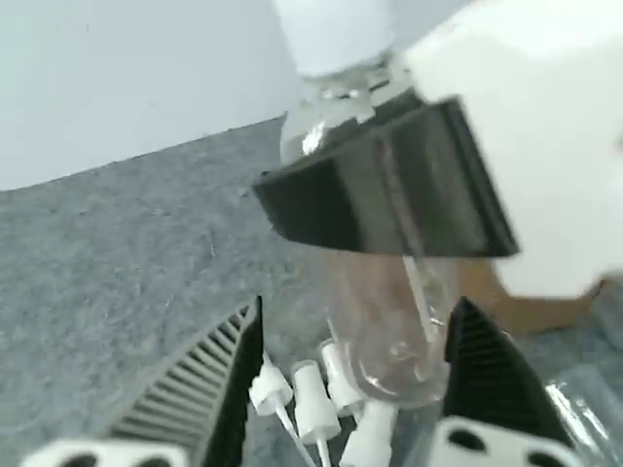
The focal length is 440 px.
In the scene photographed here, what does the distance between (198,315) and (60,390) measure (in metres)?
0.102

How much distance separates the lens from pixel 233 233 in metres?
0.399

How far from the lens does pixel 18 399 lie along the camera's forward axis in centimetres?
29.6

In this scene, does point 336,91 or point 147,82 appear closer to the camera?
point 336,91

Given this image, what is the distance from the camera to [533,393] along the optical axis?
87mm

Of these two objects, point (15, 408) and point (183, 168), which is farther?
point (183, 168)

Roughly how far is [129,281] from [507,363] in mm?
331

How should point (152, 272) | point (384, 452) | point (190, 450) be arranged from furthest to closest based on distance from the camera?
point (152, 272) > point (384, 452) > point (190, 450)

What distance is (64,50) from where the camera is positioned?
423 mm

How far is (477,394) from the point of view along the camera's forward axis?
0.086 m

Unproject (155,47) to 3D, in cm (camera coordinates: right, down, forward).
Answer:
(-15.9, -19.7, 45.4)

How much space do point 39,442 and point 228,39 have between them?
407 millimetres

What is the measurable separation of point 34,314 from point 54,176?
0.196 meters

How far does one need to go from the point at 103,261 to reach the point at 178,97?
8.32 inches

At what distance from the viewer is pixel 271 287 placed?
352mm

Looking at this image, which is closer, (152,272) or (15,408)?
(15,408)

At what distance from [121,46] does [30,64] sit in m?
0.085

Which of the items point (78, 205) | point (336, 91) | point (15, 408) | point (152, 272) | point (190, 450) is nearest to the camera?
point (190, 450)

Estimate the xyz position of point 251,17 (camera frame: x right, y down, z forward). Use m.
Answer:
(-0.063, -0.237, 0.474)

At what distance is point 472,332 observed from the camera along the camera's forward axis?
4.29 inches

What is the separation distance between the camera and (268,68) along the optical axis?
0.516 meters

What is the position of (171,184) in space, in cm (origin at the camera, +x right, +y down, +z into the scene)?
(-14.4, -5.6, 45.8)

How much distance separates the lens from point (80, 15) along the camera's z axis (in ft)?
1.349
